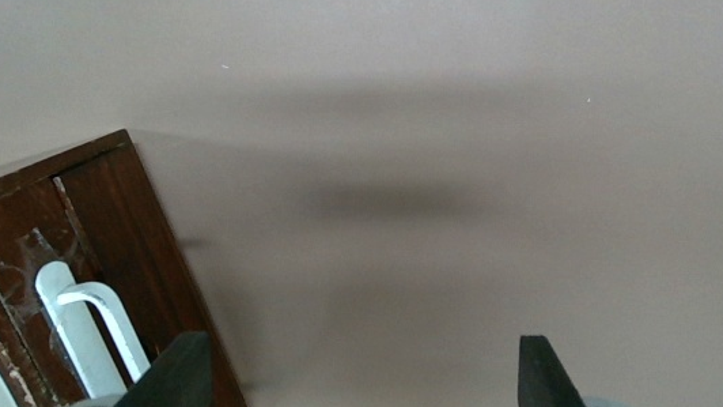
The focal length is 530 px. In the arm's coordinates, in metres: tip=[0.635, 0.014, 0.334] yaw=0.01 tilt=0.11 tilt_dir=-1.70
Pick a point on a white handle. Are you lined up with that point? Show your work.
White handle: at (59, 290)
Going straight down, the gripper lands at: (389, 107)
Offset right in the picture ≈ -0.221 m
Offset up in the picture ≈ -0.093 m
Picture right, in the arm's axes = (cos(yaw), sin(yaw)) = (cos(0.01), sin(0.01)) = (1.000, 0.010)
Picture up, in the arm's axes = (-sin(yaw), cos(yaw)) = (-0.010, 1.000)
Move = offset right × picture right + offset up × picture up = -0.221 × (1.000, 0.010) + (-0.093) × (-0.010, 1.000) = (-0.220, -0.095) m
New position = tip + move = (0.635, 0.014) + (-0.220, -0.095) = (0.415, -0.081) m
Length of the move = √((-0.220)² + (-0.095)²) = 0.240 m
Lined up (within 0.02 m)? 0.240 ≥ 0.02, so no
